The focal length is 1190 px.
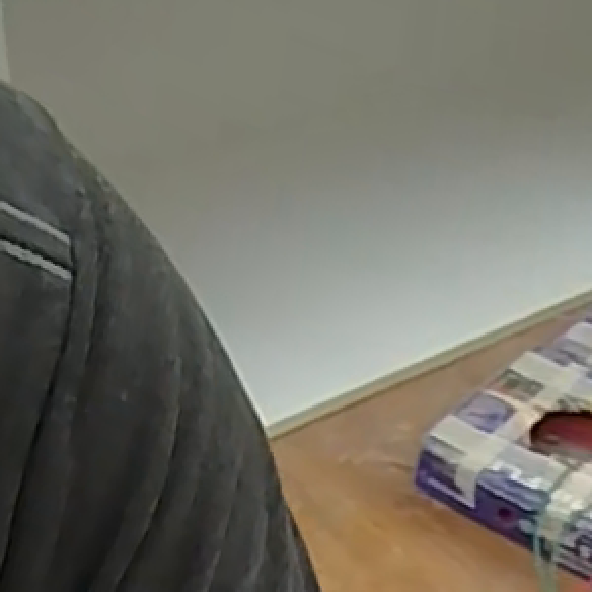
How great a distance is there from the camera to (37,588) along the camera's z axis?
204 millimetres

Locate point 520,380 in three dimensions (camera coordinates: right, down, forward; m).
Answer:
(0.268, 0.101, 1.411)

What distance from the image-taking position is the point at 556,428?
135.8 cm

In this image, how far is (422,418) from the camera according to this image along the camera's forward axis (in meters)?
1.528

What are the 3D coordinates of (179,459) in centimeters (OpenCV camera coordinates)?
(-2.2, 3.1, 22.3)

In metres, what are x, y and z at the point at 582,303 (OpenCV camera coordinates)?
(0.395, 0.010, 1.632)

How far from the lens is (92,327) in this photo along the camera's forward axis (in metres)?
0.212

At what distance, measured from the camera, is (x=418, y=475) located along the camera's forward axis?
1.324 m

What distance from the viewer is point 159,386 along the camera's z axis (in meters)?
0.221

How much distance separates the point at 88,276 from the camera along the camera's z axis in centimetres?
21.5

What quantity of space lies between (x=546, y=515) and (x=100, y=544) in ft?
3.568

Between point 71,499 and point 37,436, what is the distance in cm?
1.3

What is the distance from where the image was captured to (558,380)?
4.672ft

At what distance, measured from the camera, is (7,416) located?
0.200m
